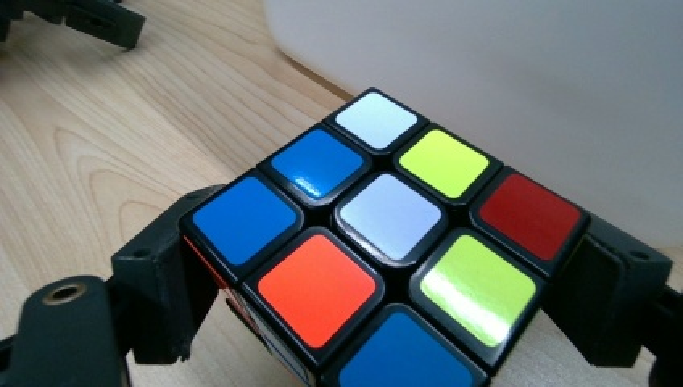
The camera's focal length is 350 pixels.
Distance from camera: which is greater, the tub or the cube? I'd go with the tub.
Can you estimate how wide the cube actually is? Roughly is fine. Approximately 0.02 m.
